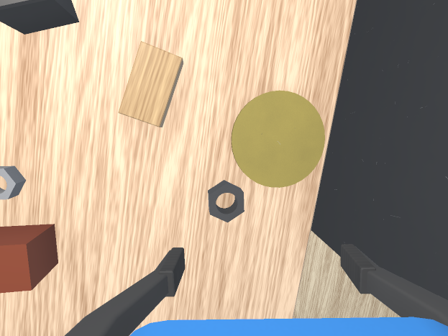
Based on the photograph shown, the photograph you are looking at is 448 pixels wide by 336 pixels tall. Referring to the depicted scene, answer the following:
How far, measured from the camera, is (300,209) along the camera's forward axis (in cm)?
26.6

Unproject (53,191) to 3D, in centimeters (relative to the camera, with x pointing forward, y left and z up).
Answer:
(23.6, 15.0, -2.1)

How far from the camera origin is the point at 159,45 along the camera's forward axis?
0.738 feet

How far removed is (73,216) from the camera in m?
0.24

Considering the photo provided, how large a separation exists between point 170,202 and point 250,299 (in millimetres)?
135

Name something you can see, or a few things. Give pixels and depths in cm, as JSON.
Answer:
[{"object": "nut", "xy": [230, 210], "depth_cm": 24.7}, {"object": "block", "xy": [151, 85], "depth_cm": 21.0}, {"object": "coaster", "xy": [277, 139], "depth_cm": 24.7}]

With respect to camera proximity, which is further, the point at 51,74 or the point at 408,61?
the point at 408,61

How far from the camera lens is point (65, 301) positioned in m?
0.25

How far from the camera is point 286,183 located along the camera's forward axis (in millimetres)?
255

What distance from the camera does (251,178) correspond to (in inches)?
9.85

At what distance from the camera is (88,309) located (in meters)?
0.26

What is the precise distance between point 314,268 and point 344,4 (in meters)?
1.35

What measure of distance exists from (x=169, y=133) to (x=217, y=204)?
0.08 metres

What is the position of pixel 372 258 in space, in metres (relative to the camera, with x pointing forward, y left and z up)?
(0.473, -0.276, -0.167)

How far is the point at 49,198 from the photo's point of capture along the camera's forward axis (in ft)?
0.78

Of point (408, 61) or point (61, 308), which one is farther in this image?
point (408, 61)

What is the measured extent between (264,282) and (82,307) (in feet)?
0.59
